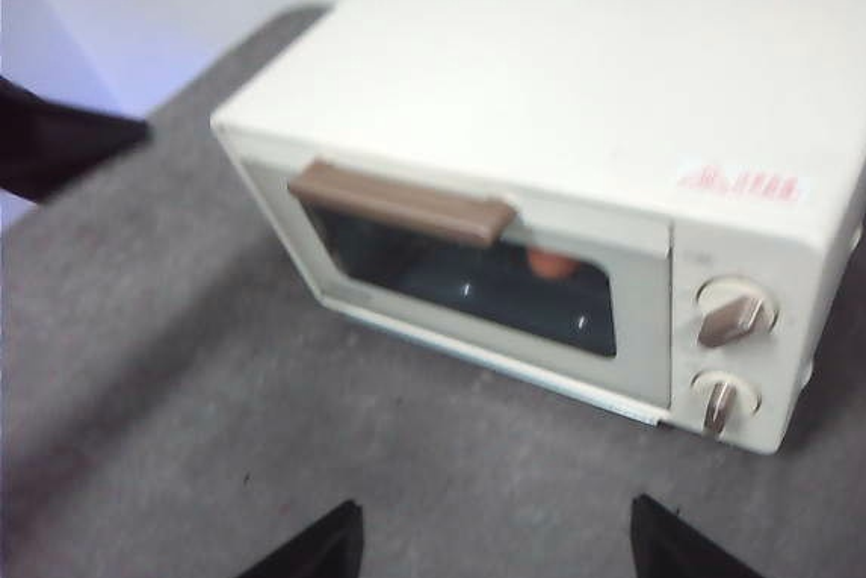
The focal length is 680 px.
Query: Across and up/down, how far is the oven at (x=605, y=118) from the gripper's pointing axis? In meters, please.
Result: The alignment correction needed for the oven at (x=605, y=118) in the gripper's own frame is 0.054 meters right and 0.059 meters up.
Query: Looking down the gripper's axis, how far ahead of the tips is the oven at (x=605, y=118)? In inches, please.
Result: The approach-axis offset between the TCP and the oven at (x=605, y=118) is 10.0 inches.
